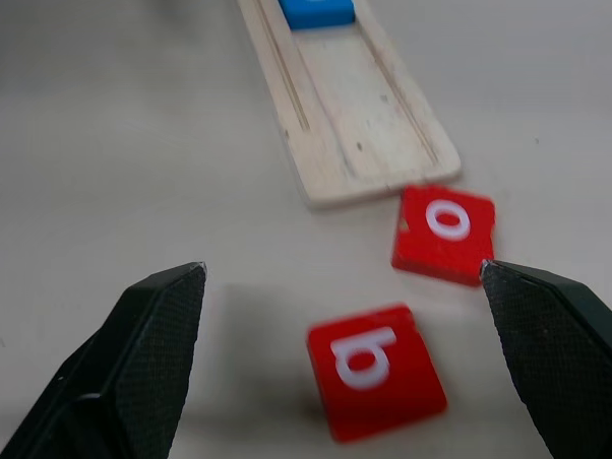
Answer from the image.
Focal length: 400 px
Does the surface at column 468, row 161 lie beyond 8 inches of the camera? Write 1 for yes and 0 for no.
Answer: 0
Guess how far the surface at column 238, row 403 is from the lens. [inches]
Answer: The z-distance from the camera to the surface at column 238, row 403 is 4.0 inches.
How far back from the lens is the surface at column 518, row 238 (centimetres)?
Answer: Measured from the camera, the surface at column 518, row 238 is 13.2 centimetres away.
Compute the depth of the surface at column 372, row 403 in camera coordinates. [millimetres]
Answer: The surface at column 372, row 403 is at a depth of 103 millimetres.
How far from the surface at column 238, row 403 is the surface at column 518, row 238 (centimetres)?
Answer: Between the surface at column 518, row 238 and the surface at column 238, row 403, the distance is 10.2 centimetres.
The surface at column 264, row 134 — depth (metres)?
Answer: The surface at column 264, row 134 sits 0.151 metres from the camera.
